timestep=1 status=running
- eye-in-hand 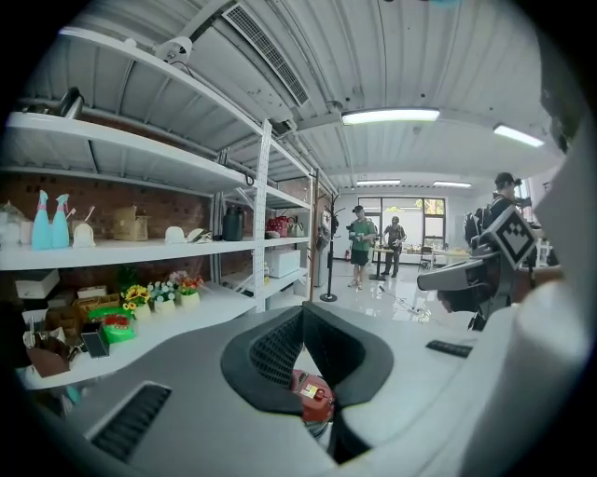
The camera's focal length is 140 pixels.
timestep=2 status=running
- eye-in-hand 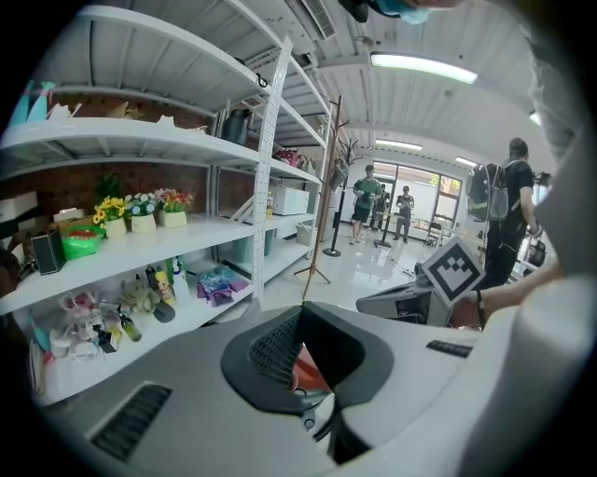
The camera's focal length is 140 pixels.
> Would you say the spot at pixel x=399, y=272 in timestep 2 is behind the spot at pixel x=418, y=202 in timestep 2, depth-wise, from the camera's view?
nope
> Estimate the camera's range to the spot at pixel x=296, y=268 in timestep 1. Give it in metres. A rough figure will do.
approx. 1.7 metres
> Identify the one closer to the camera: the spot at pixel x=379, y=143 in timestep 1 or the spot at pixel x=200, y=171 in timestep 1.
the spot at pixel x=200, y=171 in timestep 1
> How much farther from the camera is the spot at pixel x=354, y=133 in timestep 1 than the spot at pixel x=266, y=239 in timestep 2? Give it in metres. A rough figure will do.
0.8 metres
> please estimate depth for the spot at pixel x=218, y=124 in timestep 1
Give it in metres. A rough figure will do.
approx. 0.7 metres
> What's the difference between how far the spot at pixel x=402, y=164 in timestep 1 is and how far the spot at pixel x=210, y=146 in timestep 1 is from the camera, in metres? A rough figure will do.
approx. 1.9 metres
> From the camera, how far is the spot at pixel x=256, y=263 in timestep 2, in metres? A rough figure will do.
approx. 0.9 metres
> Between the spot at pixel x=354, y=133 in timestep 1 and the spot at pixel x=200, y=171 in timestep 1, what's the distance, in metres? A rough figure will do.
approx. 2.6 metres
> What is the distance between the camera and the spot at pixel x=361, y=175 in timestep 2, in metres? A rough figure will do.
approx. 4.6 metres
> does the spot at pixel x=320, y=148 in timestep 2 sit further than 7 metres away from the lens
nope
